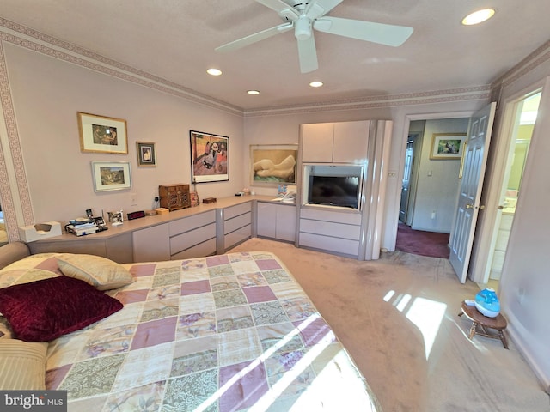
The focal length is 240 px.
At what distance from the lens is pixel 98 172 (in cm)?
241

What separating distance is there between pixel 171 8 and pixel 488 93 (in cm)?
367

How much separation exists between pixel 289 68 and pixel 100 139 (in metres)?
2.08

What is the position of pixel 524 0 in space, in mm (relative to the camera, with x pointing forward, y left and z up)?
(1401, -1483, 1223)

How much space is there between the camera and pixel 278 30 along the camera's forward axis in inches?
55.9

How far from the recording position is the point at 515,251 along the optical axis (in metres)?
2.11

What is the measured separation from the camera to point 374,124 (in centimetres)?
319

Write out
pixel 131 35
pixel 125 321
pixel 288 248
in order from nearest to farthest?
pixel 125 321 < pixel 131 35 < pixel 288 248

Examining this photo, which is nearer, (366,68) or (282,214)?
(366,68)

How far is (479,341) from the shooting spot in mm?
1939

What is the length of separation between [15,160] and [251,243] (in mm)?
2971

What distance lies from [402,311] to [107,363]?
7.81 feet

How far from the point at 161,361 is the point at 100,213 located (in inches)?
81.5

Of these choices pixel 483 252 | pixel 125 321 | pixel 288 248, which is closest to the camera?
pixel 125 321

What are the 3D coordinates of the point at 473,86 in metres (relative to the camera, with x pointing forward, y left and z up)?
(2.99, -2.51, 1.52)

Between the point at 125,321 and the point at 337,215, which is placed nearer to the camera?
the point at 125,321

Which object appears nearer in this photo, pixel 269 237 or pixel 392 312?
pixel 392 312

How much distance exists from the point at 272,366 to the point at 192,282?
3.04 ft

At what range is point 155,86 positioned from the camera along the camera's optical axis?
2.86 metres

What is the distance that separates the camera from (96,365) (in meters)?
1.02

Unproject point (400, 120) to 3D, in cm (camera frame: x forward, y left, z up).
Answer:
(347, -184, 126)

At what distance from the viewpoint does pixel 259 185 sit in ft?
15.3

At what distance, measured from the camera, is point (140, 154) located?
2812 millimetres
